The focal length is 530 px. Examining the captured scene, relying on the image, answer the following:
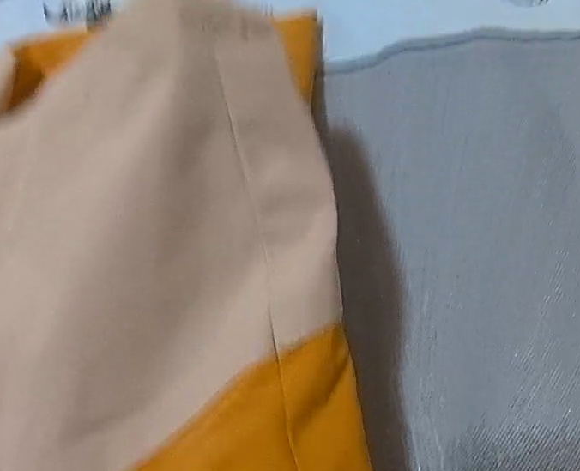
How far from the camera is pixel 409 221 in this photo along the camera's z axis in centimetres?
20.9

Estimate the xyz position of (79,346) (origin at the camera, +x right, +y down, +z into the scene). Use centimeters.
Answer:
(-7.2, 3.5, 16.8)

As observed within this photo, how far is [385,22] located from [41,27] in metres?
0.286

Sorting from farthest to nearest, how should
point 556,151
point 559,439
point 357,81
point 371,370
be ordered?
point 357,81 → point 556,151 → point 371,370 → point 559,439

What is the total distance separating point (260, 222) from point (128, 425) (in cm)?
8.0

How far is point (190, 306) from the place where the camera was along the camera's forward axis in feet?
0.552

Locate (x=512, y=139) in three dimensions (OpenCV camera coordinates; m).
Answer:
(0.096, -0.047, 0.219)

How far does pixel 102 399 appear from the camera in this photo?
0.536 ft

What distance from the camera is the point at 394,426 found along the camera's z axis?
170mm

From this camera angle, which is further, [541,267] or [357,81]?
[357,81]

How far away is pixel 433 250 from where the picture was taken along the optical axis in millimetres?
200

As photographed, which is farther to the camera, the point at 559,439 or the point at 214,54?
the point at 214,54

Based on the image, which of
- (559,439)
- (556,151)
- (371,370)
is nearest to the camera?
(559,439)

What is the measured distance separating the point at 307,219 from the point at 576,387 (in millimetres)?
110

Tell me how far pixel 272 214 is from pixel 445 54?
0.473 ft

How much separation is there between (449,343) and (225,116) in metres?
0.117

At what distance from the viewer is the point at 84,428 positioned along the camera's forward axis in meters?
0.160

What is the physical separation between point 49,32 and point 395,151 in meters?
0.313

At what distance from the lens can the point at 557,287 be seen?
0.181 m

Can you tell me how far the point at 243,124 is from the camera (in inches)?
7.64

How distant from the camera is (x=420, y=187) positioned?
216 millimetres

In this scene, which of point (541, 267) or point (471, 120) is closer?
point (541, 267)

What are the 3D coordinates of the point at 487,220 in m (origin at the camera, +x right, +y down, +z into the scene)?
(0.078, -0.008, 0.201)
